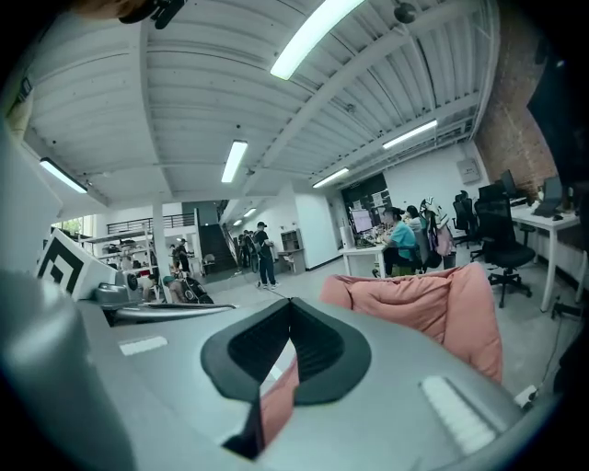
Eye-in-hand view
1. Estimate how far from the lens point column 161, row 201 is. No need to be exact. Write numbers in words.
two hundred eighty-nine centimetres
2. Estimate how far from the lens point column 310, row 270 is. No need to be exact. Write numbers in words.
four hundred one centimetres
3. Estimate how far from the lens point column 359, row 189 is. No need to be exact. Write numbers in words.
four hundred sixty-five centimetres
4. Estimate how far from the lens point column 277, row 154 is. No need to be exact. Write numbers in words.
two hundred forty-two centimetres
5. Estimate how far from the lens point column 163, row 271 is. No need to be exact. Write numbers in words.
two hundred sixty-six centimetres
